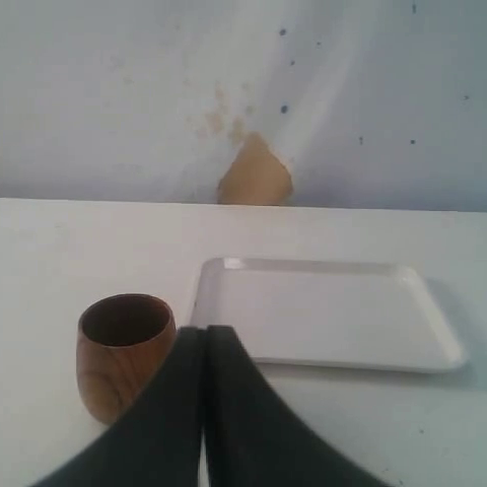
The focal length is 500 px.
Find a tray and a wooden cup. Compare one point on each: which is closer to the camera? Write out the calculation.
Tray: at (330, 315), depth ≈ 48.2 cm
Wooden cup: at (125, 350), depth ≈ 31.7 cm
Compare the depths: 31.7 < 48.2
Answer: wooden cup
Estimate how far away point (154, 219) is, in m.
0.695
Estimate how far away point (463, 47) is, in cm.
65.3
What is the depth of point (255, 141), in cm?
73.4
